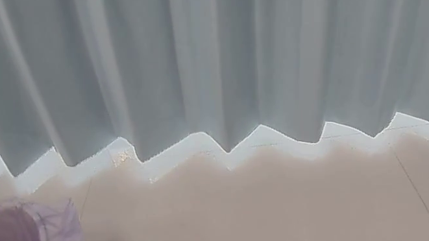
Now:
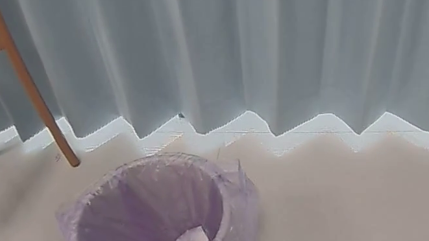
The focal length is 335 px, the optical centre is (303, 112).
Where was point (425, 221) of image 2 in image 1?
[295, 239]
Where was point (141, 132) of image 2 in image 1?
[15, 171]
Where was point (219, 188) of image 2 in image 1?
[40, 231]
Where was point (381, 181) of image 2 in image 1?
[251, 199]
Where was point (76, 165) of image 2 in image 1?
out of view
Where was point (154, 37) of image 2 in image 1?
[13, 74]
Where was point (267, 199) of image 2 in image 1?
[133, 230]
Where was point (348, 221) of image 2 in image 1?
out of view
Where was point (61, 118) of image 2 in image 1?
out of view
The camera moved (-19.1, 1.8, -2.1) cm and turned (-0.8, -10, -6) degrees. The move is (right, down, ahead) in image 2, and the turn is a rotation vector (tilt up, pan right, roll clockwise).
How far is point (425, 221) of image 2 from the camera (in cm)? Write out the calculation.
Match in image 1: (295, 239)
Lens distortion: too large to triangulate
Depth ≈ 67.8 cm
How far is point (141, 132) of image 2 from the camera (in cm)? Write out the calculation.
Match in image 1: (15, 171)
Lens distortion: too large to triangulate
Depth ≈ 84.0 cm
